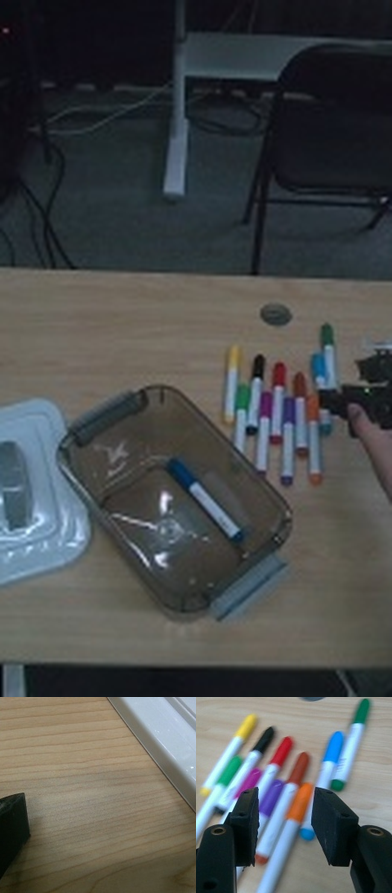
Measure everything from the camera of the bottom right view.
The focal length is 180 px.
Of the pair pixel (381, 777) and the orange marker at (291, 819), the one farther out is pixel (381, 777).
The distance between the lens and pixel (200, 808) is 20.8 cm.
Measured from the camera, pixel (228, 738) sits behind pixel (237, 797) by 5.6 cm.
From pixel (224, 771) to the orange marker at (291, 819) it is 10.5 cm.
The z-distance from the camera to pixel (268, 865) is 16.5 cm.
